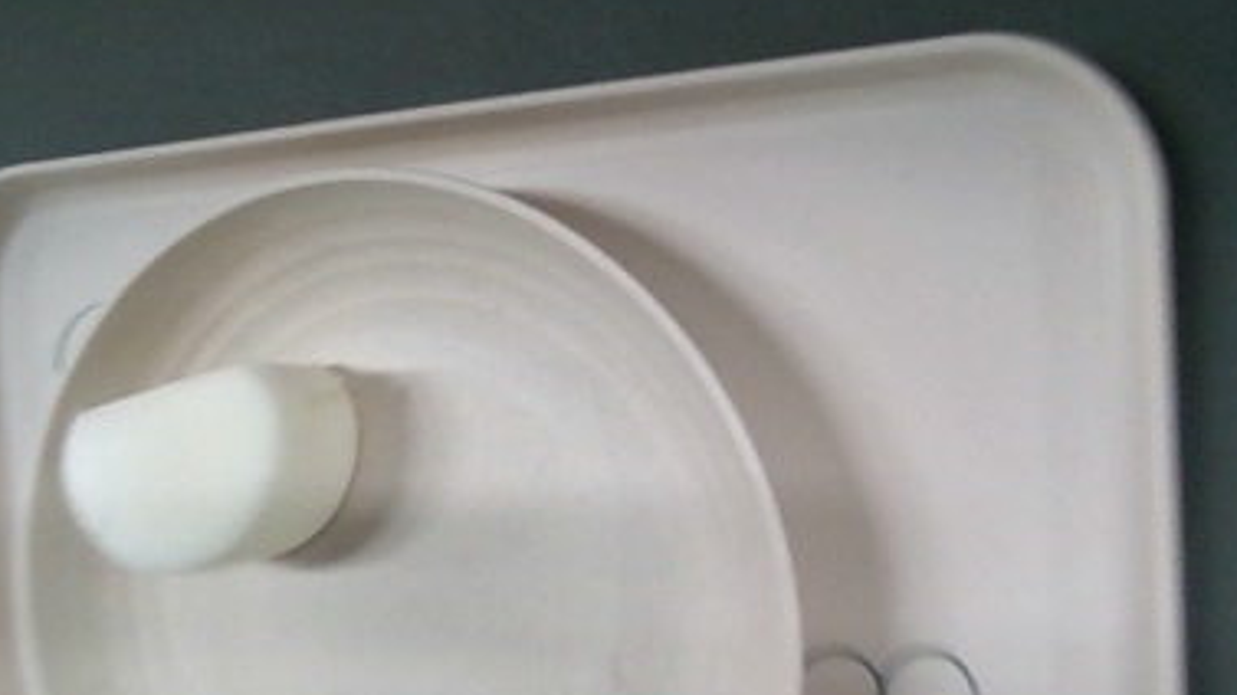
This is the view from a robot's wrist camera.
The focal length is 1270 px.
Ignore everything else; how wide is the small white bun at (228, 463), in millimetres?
It's about 40 mm across.
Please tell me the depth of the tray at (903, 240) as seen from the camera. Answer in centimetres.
About 25 cm.
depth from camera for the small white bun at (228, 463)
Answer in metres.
It's 0.26 m away.
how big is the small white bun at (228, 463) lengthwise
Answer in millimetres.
I'd guess 60 mm.
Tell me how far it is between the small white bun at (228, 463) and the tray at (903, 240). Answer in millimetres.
Estimated: 144 mm.
